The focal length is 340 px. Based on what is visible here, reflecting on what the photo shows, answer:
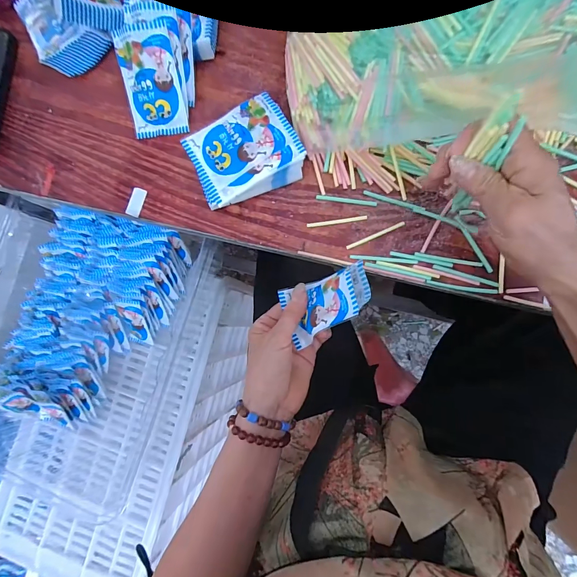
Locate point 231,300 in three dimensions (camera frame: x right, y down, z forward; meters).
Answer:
(-0.117, 0.024, 0.690)

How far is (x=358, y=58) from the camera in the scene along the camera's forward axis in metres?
0.324

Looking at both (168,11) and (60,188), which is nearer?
(168,11)

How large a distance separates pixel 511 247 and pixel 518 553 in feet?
0.875

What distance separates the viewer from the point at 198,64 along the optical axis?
380 mm

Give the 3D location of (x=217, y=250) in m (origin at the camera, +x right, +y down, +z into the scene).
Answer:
(-0.122, -0.065, 0.576)

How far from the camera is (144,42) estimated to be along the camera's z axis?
0.346 meters

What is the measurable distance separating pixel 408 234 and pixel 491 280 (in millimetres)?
88

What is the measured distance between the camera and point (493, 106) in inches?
12.45

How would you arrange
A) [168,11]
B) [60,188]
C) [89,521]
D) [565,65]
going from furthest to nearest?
[89,521], [60,188], [168,11], [565,65]

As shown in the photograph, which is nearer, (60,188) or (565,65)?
(565,65)

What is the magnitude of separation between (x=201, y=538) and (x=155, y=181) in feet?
1.183

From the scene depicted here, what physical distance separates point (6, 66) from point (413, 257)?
1.794 ft

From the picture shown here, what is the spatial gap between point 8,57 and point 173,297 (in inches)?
14.76

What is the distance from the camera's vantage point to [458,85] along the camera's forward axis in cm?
31.8

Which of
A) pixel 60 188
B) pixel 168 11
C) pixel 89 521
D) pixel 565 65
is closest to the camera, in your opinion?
pixel 565 65

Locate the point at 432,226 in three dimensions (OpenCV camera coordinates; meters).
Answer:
(0.142, -0.061, 0.330)

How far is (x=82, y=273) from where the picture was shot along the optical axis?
55.8 centimetres

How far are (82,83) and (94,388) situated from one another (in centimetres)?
46.7

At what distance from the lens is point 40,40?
1.285ft

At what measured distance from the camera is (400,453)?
0.341 metres

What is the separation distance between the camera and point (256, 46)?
1.251 feet

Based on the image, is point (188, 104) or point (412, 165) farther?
point (188, 104)
